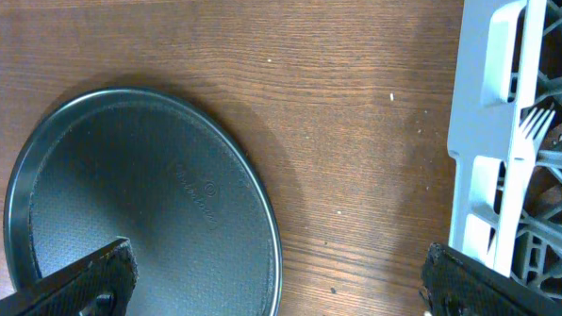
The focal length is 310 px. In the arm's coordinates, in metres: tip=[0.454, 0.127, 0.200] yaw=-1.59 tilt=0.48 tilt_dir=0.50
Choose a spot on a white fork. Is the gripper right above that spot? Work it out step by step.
White fork: pixel (537, 127)
Spot straight below the gripper: (334, 177)
Error right in the image ≈ 0.153 m
Error up in the image ≈ 0.047 m
Image right, in the arm's axes = (cos(yaw), sin(yaw)) = (cos(-1.59), sin(-1.59)) = (-0.019, -1.000)
Image up, in the arm's axes = (-sin(yaw), cos(yaw)) = (1.000, -0.019)
Move = error right × image right + error up × image up = 0.153 × (-0.019, -1.000) + 0.047 × (1.000, -0.019) = (0.044, -0.154) m
Target = tip + move = (0.454, 0.127) + (0.044, -0.154) = (0.498, -0.027) m
Distance to move = √(0.044² + (-0.154)²) = 0.160 m
Lined up (within 0.02 m)? 0.160 ≥ 0.02, so no
